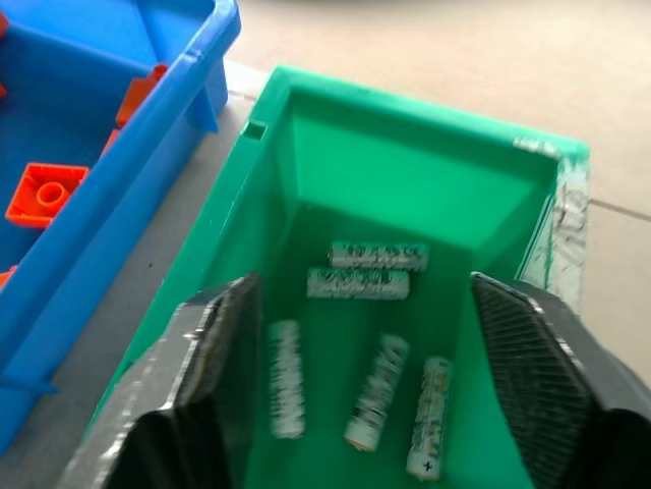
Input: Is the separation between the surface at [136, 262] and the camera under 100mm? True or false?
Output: false
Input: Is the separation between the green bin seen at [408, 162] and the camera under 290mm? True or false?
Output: true
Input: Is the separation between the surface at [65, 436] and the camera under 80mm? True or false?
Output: false
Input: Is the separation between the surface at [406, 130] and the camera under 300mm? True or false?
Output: true
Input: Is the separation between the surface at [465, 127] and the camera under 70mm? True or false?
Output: false
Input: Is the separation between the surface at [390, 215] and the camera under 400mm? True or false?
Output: true
